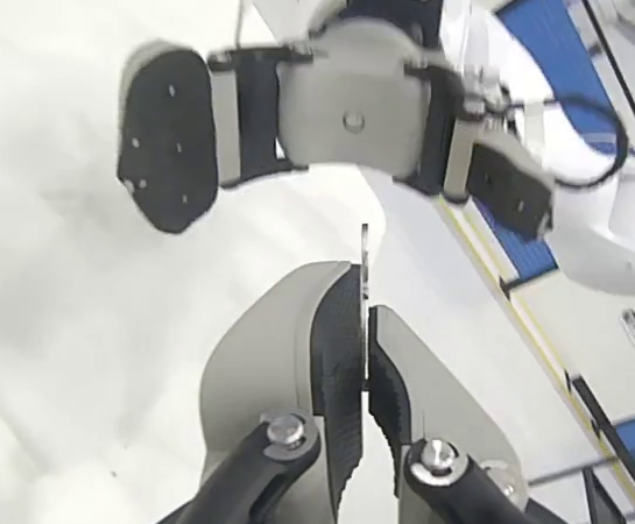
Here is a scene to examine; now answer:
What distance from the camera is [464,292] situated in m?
3.461

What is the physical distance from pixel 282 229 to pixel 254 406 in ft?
1.366

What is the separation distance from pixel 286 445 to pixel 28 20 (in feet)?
1.238

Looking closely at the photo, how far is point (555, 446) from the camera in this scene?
3616 millimetres

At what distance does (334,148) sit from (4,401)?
0.184 m

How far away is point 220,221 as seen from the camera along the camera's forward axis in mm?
438

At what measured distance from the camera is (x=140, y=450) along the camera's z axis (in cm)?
29.8

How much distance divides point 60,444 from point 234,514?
8.84 inches

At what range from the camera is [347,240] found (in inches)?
24.13

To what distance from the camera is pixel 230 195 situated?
465mm

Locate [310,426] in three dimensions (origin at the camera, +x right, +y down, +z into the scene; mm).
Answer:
(-1, 27, 90)

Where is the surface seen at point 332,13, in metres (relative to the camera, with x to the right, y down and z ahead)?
(0.008, -0.120, 0.282)

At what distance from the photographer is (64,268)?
30.9 centimetres

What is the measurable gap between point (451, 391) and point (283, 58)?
156 millimetres

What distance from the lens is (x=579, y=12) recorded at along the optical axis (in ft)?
9.653

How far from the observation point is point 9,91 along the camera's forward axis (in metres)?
0.333

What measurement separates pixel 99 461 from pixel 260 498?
0.751ft

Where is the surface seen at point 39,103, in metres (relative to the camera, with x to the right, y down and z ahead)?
(-0.162, -0.092, 0.347)
